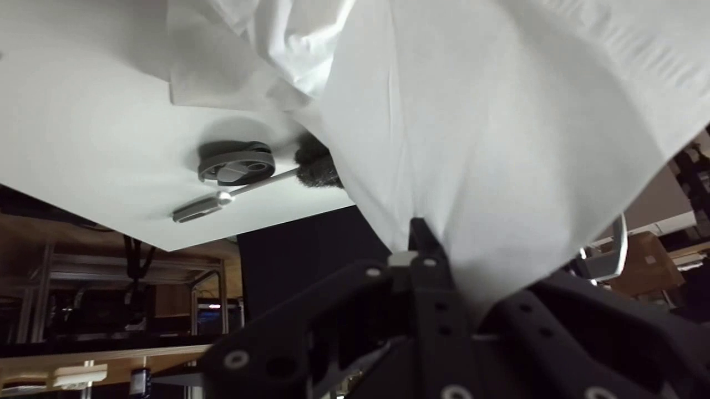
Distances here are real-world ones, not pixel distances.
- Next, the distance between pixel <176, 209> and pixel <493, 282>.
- 54 cm
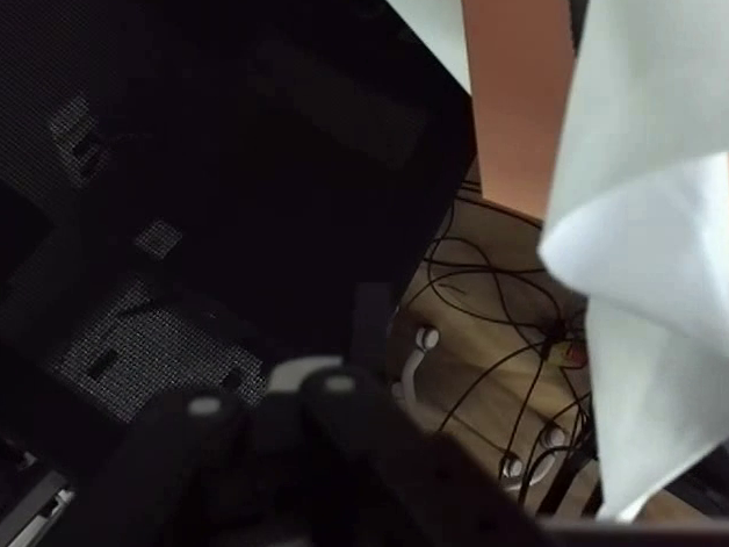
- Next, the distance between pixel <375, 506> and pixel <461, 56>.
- 38 cm
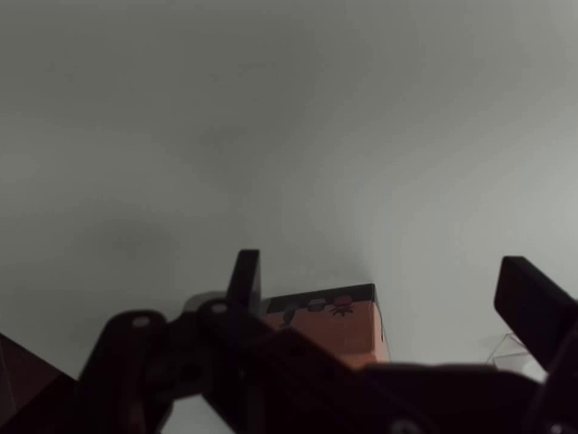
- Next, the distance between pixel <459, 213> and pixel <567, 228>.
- 10 cm
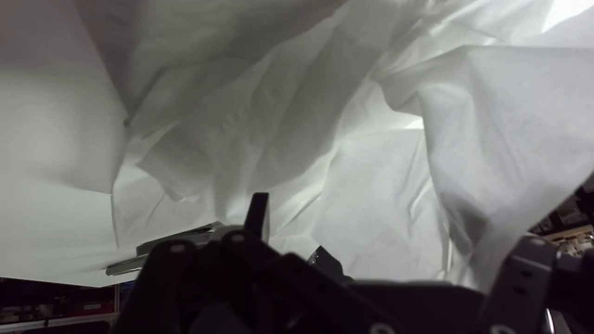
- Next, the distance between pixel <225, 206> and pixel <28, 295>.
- 347 cm
